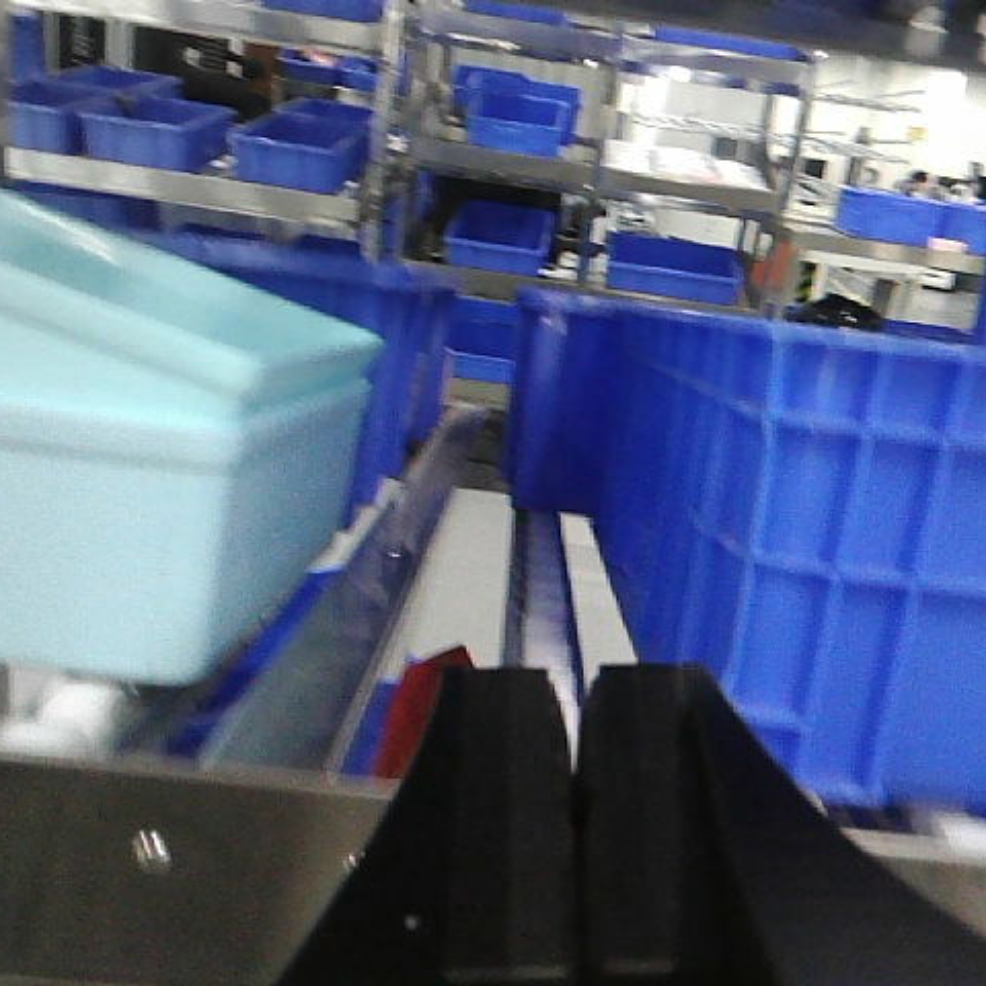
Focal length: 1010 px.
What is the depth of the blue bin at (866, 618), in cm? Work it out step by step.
Actual size ≈ 16.1 cm
Endpoints: (843, 801), (902, 340)
Apparent size = √((902 - 843)² + (801 - 340)²) = 465 px
Depth = focal length · actual size / apparent size = 1010 · 16.1 / 465 = 35.0 cm
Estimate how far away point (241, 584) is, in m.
0.401
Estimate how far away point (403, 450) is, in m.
0.810
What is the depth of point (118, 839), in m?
0.276
